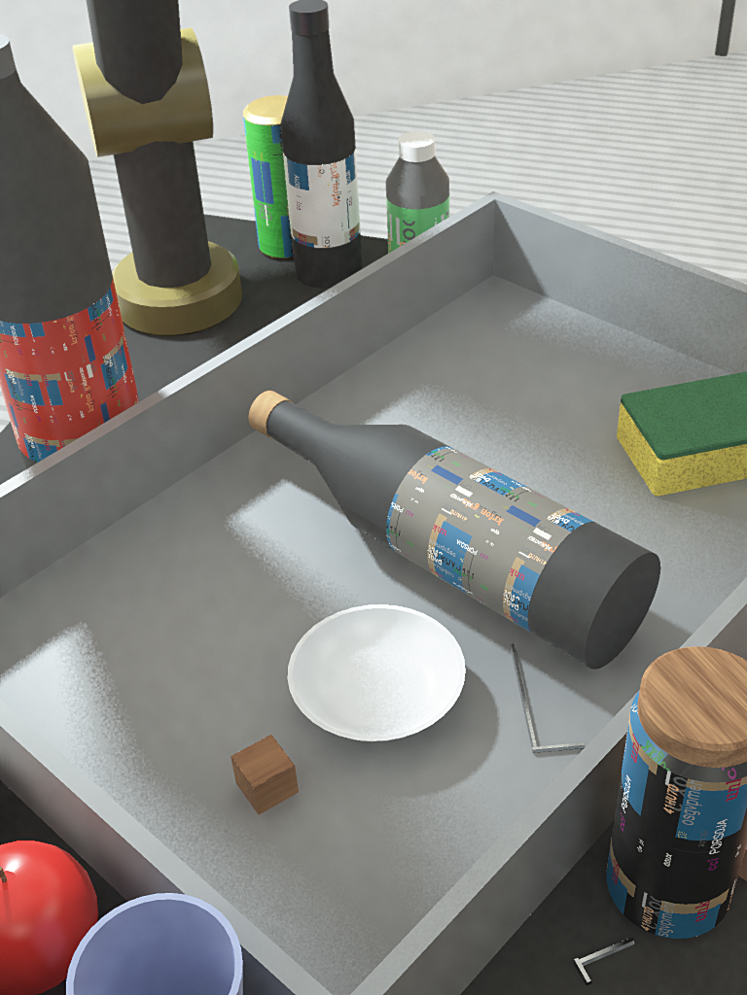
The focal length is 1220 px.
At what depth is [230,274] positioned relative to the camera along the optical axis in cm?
101.7

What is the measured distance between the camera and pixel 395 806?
2.149 ft

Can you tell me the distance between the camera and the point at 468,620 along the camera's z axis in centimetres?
75.4

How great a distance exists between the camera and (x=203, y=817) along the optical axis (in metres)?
0.655

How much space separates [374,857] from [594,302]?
20.92 inches

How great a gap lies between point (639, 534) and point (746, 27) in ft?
10.085

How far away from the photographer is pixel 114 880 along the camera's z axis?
0.620 m

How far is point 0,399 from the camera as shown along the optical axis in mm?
2356

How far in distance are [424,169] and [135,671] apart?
0.493 m

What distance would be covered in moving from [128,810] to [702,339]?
55.7 cm

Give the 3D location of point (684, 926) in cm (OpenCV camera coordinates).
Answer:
(14.8, 20.4, 58.1)

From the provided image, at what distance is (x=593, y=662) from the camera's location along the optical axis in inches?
27.64

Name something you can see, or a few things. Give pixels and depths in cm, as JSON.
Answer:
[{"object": "bowl", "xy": [376, 672], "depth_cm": 72.1}, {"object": "bottle", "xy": [319, 156], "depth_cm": 97.8}]

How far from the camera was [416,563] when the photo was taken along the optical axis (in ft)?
2.506

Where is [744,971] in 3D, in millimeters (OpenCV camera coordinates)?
(176, 226, 581)

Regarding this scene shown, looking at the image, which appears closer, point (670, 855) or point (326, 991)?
point (326, 991)

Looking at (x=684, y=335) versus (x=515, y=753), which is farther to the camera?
(x=684, y=335)
